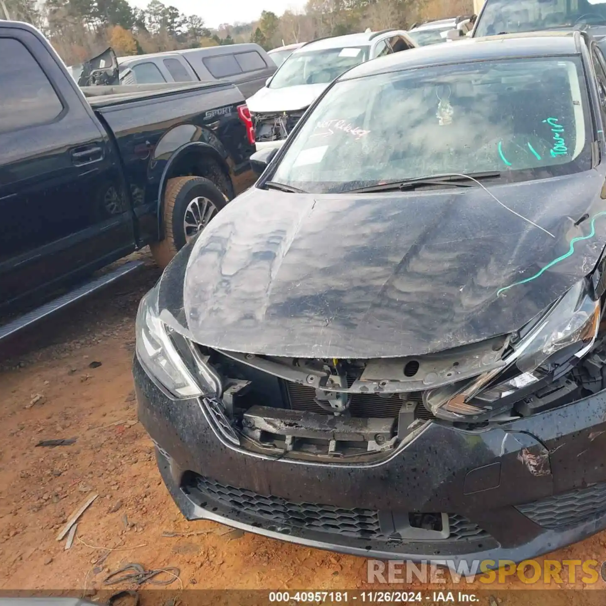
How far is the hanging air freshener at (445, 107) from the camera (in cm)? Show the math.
Endpoints: (444, 84), (444, 125)
Physical size ≈ 20.6 cm
Size in pixels = 125 - 84 = 41 px
Focal length ≈ 600 px
Distance = focal length * physical size / size in pixels = 600 * 20.6 / 41 = 301.5 cm
